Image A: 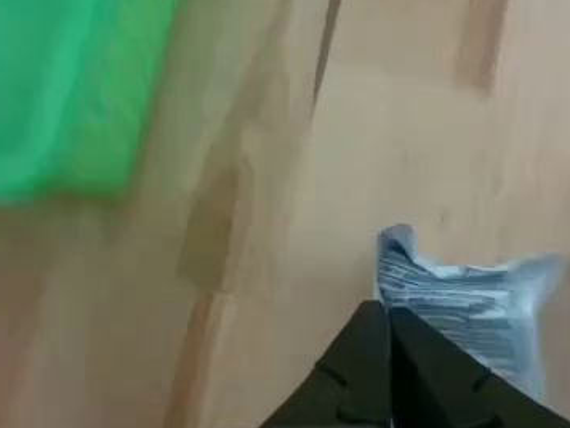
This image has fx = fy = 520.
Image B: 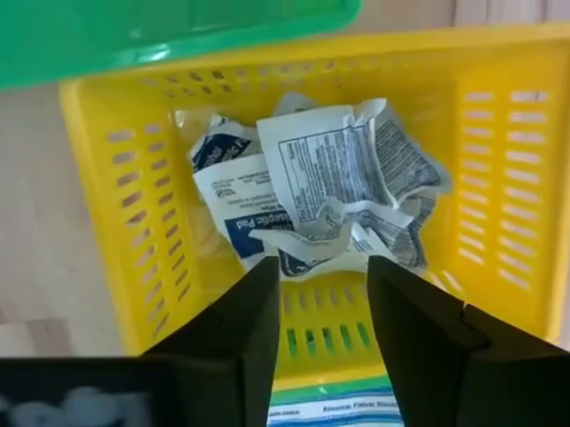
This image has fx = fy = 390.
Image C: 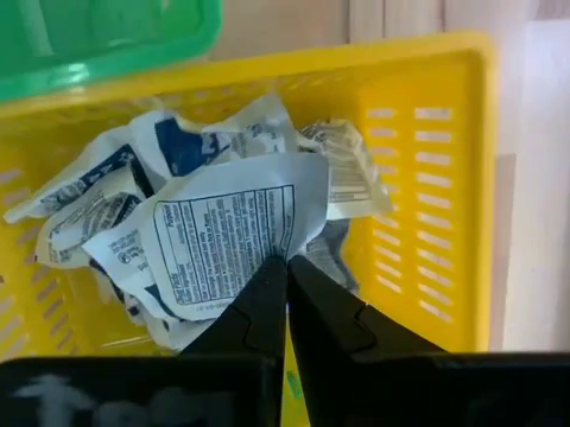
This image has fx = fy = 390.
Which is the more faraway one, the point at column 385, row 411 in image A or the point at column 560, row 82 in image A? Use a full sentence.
Comparing how far the point at column 385, row 411 in image A and the point at column 560, row 82 in image A are from the camera, the farther is the point at column 560, row 82 in image A.
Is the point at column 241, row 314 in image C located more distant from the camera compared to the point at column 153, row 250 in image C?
No.
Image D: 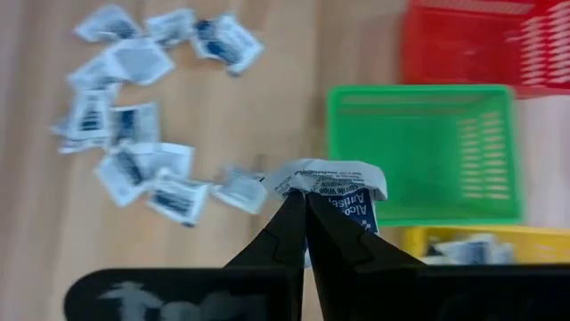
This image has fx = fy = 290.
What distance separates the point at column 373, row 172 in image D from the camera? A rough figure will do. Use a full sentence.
Along the camera's viewing axis, the point at column 373, row 172 in image D is 11 centimetres out.
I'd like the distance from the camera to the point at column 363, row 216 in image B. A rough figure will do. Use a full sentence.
From the lens, the point at column 363, row 216 in image B is about 15 centimetres away.
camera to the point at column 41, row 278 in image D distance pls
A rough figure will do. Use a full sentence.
The camera is separated from the point at column 41, row 278 in image D by 29 centimetres.
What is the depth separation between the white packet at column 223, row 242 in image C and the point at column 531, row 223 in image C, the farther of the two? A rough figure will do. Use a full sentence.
The point at column 531, row 223 in image C is more remote from the camera than the white packet at column 223, row 242 in image C by 9 centimetres.
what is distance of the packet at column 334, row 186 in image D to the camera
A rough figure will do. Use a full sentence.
The camera is separated from the packet at column 334, row 186 in image D by 11 centimetres.
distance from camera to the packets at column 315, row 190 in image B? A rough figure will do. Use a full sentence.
Along the camera's viewing axis, the packets at column 315, row 190 in image B is 15 centimetres out.
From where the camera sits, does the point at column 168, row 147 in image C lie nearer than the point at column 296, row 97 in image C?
Yes.
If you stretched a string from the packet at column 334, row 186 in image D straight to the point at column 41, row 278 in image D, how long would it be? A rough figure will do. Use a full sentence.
Measured point to point, the packet at column 334, row 186 in image D and the point at column 41, row 278 in image D are 34 centimetres apart.
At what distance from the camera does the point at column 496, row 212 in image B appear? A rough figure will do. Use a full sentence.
From the lens, the point at column 496, row 212 in image B is about 16 centimetres away.
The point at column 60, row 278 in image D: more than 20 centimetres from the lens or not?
Yes.
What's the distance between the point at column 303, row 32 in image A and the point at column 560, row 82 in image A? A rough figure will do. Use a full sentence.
Between the point at column 303, row 32 in image A and the point at column 560, row 82 in image A, the distance is 6 centimetres.
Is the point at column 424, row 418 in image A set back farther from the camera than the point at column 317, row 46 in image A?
No.
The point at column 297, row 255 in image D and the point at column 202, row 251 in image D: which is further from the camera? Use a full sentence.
Ranking the point at column 297, row 255 in image D and the point at column 202, row 251 in image D by depth, the farther comes out as the point at column 202, row 251 in image D.
